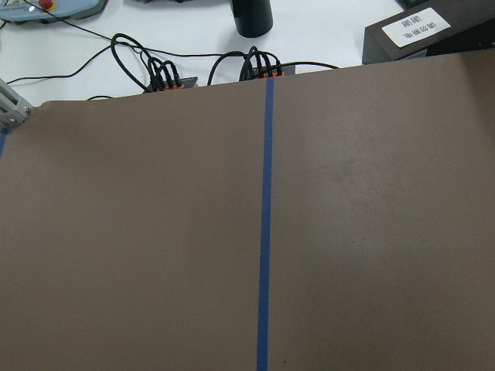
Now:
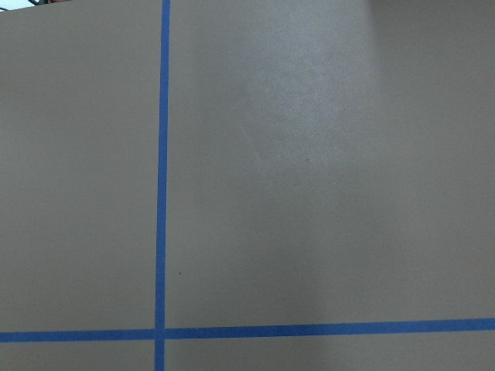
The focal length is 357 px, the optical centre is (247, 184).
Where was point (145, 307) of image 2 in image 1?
out of view
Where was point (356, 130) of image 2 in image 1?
[475, 212]
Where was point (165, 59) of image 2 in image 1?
[268, 139]
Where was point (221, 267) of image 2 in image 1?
[333, 359]
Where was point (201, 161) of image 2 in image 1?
[306, 238]
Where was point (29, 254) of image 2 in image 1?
[120, 328]
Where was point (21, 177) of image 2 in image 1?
[120, 246]
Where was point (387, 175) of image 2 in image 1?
out of view
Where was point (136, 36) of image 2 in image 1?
[240, 119]
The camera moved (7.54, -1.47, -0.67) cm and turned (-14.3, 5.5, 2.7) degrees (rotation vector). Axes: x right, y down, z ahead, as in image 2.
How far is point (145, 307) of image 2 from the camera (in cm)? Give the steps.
In image 1: out of view, so can't triangulate
Depth by eye ≈ 35.8 cm
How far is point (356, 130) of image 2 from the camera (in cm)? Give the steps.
In image 1: (475, 212)
Lens distortion: small
Without the rotation = (475, 212) rotated by (14.3, -5.5, -2.7) degrees = (431, 113)
Shift in x = 431 - 356 = 75 px
Pixels from centre = 431 - 247 = 184 px
Depth = (focal length · move right - pixels from centre · move ahead) / shift = (357 · 7.54 - 184 · (-0.67)) / 75 = (2691.78 - (-123.28)) / 75 = 2815.06 / 75 = 37.5 cm
